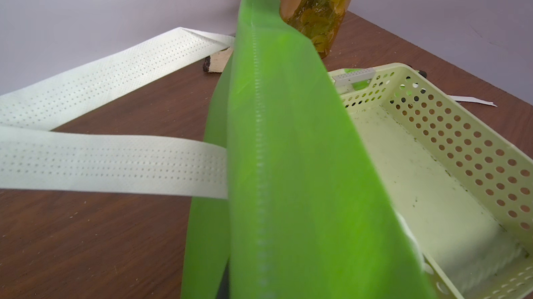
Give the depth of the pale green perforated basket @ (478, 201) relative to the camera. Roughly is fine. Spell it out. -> Thirty-one centimetres
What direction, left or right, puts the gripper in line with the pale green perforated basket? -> Right
